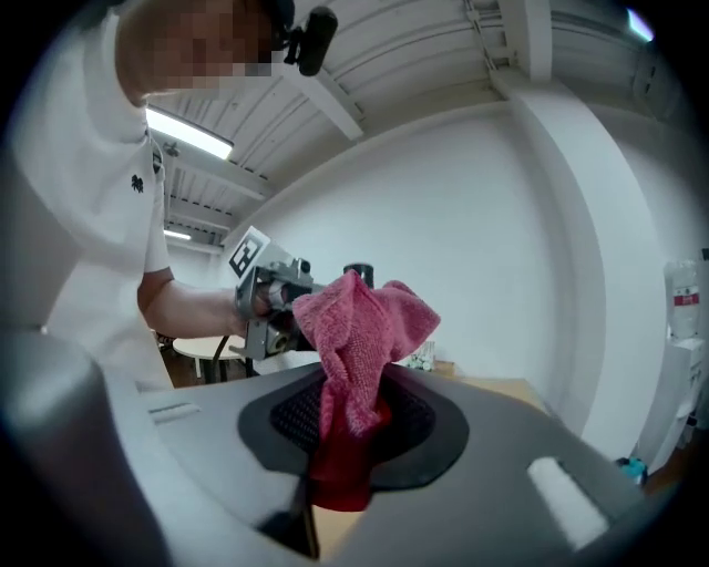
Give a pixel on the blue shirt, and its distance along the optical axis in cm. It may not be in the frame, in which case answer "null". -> null
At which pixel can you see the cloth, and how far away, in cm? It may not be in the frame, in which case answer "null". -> (357, 333), 8.8 cm
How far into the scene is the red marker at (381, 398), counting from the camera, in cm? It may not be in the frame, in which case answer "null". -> null
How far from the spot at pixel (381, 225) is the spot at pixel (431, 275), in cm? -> ~50.2 cm.
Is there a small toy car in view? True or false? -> False.
